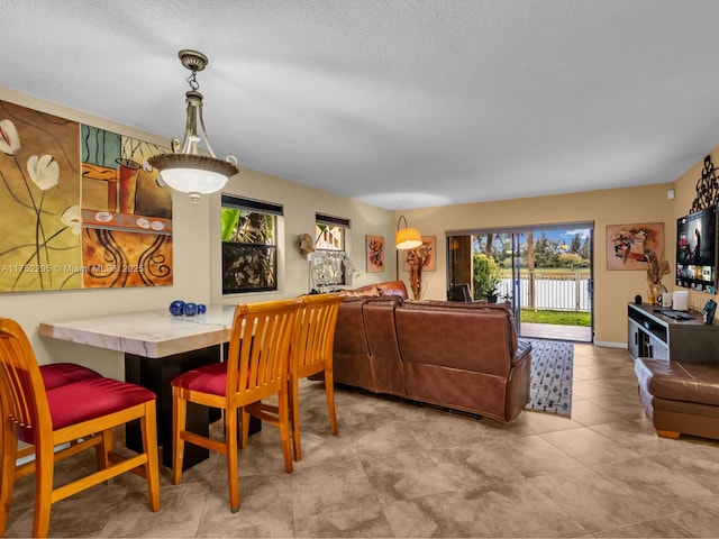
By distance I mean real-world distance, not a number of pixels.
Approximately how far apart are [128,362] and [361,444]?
64.2 inches

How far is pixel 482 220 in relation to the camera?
6359mm

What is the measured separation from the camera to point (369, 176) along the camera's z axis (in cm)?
464

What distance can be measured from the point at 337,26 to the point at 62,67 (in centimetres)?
167

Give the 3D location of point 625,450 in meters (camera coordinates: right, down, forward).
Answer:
(1.70, 1.16, 2.30)

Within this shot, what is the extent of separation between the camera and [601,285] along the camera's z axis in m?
5.47

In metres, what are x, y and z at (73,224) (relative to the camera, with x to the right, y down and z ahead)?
(-2.05, -0.33, 2.58)

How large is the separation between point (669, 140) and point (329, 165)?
331 centimetres

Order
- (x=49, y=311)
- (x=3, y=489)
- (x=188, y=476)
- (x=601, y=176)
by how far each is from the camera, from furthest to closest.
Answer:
1. (x=601, y=176)
2. (x=49, y=311)
3. (x=188, y=476)
4. (x=3, y=489)

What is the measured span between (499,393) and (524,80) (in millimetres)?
2131

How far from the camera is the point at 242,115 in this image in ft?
9.05

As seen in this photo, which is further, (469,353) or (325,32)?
(469,353)

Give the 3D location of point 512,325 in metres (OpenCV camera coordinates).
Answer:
(1.13, 0.41, 2.65)

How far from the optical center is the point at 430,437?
253cm

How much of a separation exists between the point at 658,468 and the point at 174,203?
400 centimetres

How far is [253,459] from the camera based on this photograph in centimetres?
225

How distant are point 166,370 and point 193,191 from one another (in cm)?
109

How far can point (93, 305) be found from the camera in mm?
2705

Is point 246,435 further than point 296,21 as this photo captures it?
Yes

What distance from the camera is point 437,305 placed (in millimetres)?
2867

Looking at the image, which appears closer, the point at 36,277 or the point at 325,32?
the point at 325,32

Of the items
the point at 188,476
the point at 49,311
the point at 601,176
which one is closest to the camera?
the point at 188,476

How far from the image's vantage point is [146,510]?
5.83 feet
